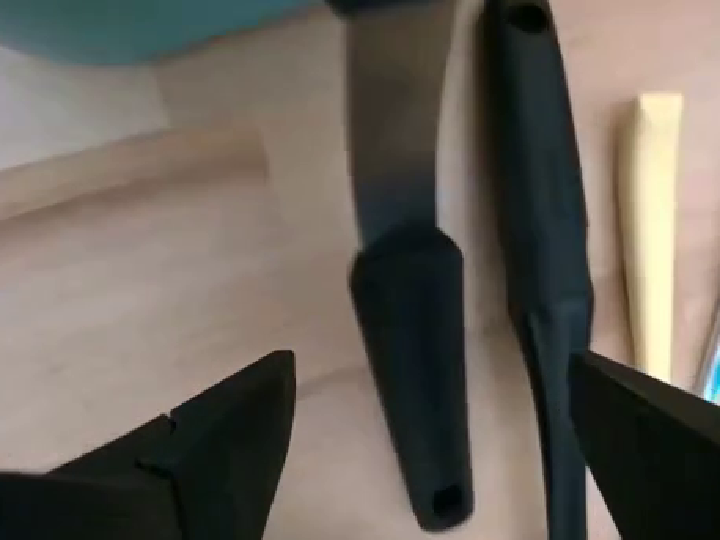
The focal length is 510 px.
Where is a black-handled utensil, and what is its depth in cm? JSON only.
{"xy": [538, 186], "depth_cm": 16.0}
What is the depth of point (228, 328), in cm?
17.0
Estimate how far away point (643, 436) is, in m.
0.078
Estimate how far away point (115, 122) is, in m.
0.155
